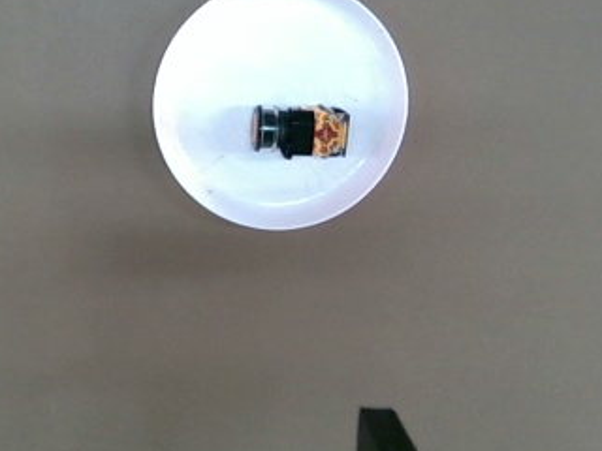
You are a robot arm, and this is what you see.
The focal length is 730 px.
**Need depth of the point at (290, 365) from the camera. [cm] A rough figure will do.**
60 cm

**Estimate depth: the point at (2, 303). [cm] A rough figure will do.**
55 cm

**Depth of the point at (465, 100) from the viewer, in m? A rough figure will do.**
0.56 m

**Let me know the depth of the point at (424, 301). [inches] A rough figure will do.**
24 in

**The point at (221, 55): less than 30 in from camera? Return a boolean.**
True

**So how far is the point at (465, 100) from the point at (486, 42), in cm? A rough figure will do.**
5 cm

